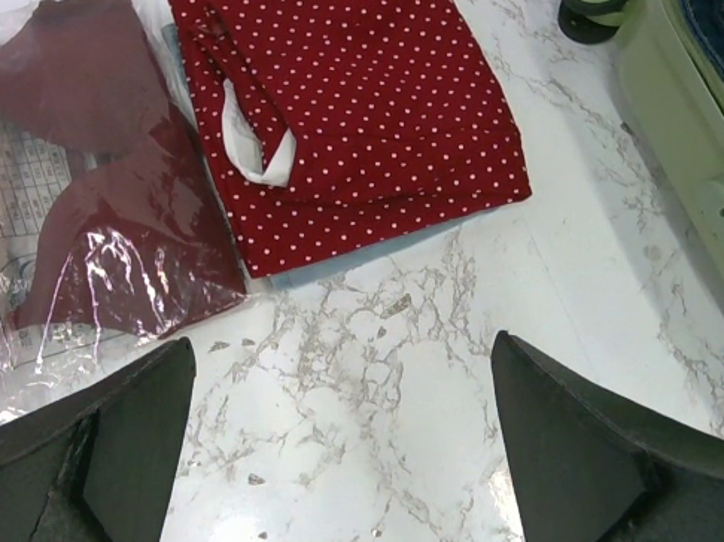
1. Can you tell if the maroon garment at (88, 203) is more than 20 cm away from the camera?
Yes.
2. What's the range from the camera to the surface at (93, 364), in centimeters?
About 38.8 cm.
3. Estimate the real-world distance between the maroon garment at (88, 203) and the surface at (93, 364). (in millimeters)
About 110 mm.
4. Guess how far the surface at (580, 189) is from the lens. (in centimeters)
About 44.8 cm.
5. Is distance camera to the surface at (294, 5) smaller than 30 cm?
No.
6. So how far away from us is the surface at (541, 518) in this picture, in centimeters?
About 11.3 cm.
